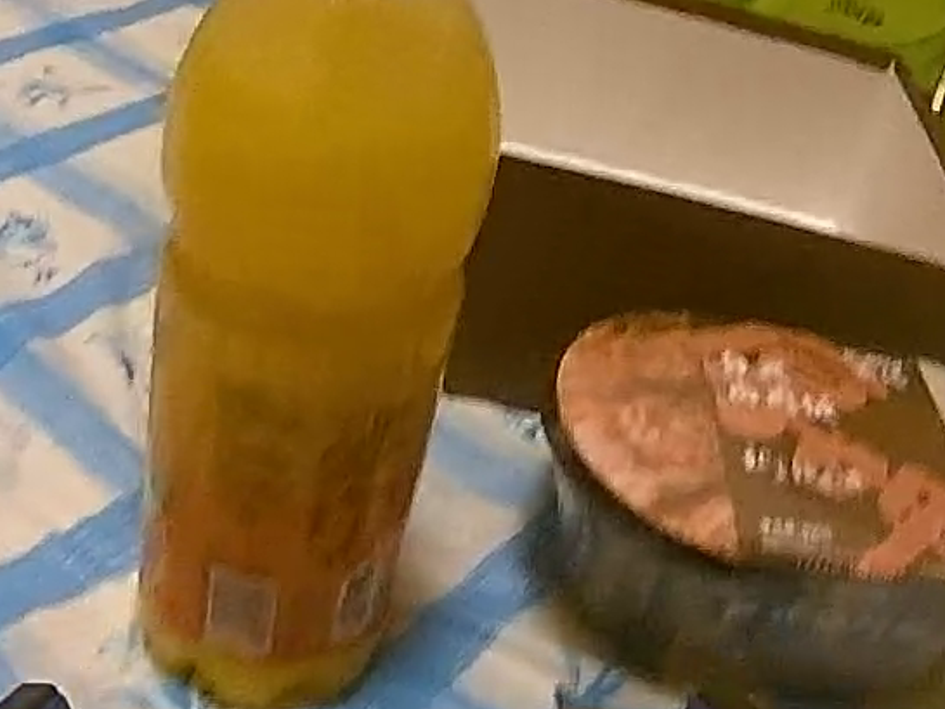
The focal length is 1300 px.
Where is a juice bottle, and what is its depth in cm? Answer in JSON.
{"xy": [330, 137], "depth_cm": 31.2}
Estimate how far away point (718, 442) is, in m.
0.433
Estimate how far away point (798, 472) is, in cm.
42.7
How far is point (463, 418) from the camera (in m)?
0.556
